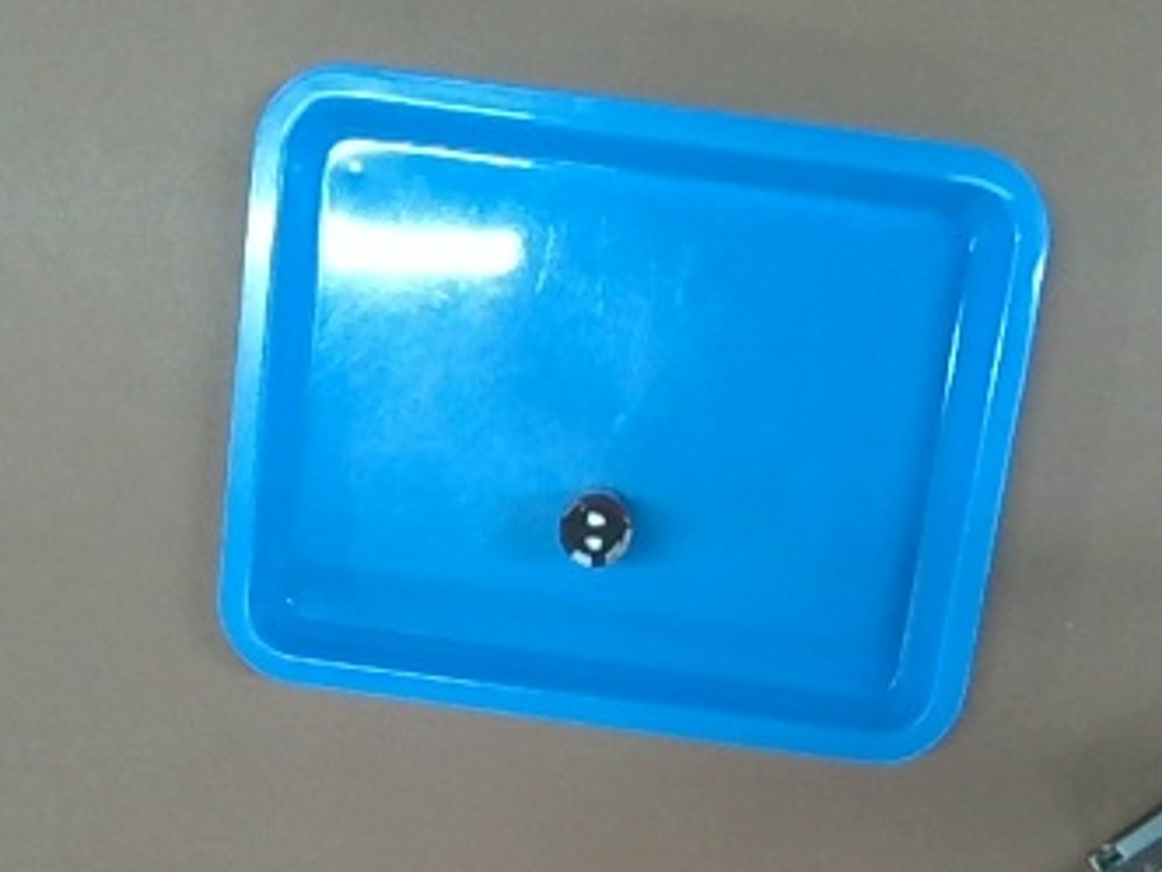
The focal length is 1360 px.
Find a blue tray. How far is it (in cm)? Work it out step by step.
Position in the image: (526, 302)
Edge pixels: (240, 361), (1006, 466)
Size in pixels = √((1006 − 240)² + (466 − 361)²) = 773 px
True size ≈ 33.4 cm
Depth = focal length × true size / size in pixels = 1360 × 33.4 / 773 = 58.8 cm
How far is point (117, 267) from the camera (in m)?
0.605
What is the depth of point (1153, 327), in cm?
59.8
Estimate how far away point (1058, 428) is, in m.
0.608
